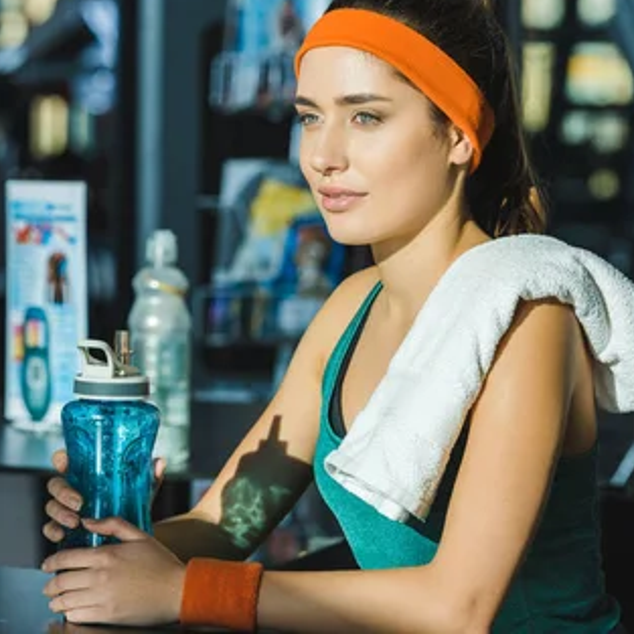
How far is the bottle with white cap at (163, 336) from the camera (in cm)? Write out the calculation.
Endpoints: (169, 230), (168, 471)
Physical size ≈ 31.2 cm
Size in the image = √((169 − 168)² + (471 − 230)²) = 241 px
Focal length ≈ 2920 px
Depth = focal length × physical size / size in the image = 2920 × 31.2 / 241 = 378.0 cm
